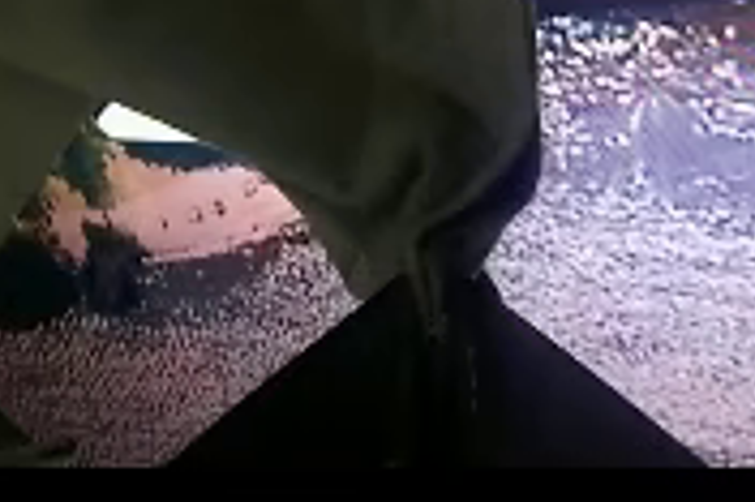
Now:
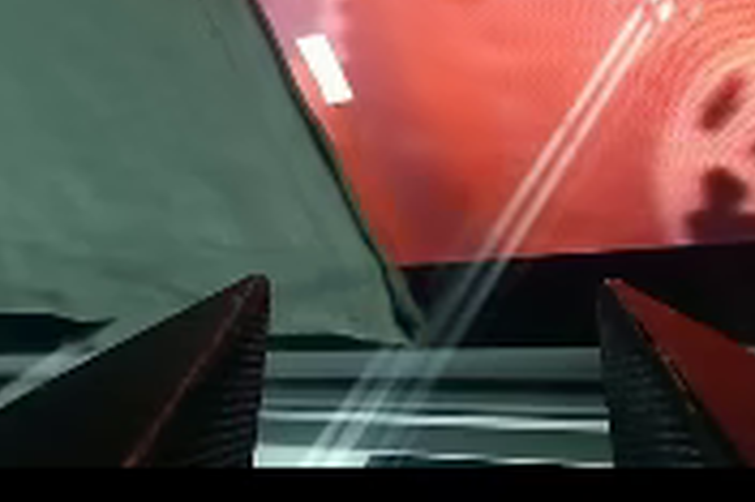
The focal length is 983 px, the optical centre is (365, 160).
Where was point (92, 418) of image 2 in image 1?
on the gripper
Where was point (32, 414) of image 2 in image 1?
on the gripper
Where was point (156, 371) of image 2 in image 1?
on the gripper
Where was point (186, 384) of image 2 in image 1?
on the gripper
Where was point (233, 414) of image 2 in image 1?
on the gripper
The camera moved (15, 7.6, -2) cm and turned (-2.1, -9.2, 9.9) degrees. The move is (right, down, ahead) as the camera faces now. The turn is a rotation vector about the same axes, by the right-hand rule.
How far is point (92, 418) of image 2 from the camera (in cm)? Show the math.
Match in image 1: it moves with the camera, so can't triangulate
Estimated depth ≈ 10.9 cm
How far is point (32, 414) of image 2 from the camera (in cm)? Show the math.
Match in image 1: it moves with the camera, so can't triangulate
Estimated depth ≈ 11.0 cm
